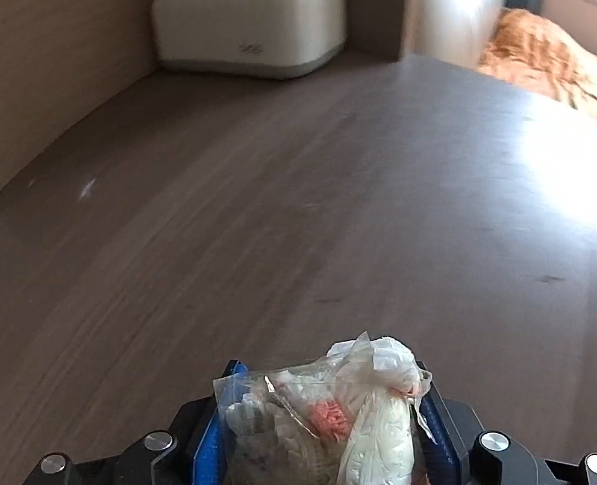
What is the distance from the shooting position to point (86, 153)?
0.253 meters

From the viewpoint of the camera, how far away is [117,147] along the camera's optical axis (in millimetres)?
251

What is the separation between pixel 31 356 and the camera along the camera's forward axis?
14.2cm

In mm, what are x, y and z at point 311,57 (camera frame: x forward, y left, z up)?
(287, -9, 157)

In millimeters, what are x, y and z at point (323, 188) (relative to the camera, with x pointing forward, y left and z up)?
(202, -14, 29)

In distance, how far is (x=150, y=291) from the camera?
0.534 feet

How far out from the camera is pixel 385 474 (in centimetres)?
6.7

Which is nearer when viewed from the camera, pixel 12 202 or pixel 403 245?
pixel 403 245

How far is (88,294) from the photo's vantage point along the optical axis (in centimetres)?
16.4

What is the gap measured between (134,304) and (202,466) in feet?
0.348

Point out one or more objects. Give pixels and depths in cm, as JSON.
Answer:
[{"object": "wooden desk", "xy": [291, 217], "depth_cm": 18.8}, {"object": "white tissue box", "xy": [251, 20], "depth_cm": 26.2}]

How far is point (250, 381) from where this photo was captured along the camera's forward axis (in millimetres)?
87

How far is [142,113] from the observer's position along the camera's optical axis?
283 millimetres

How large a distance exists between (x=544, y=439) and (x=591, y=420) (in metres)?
0.027

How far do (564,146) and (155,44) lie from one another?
39.6cm

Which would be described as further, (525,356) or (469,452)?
(525,356)

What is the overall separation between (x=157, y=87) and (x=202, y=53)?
5.3cm

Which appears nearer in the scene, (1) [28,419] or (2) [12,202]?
(1) [28,419]
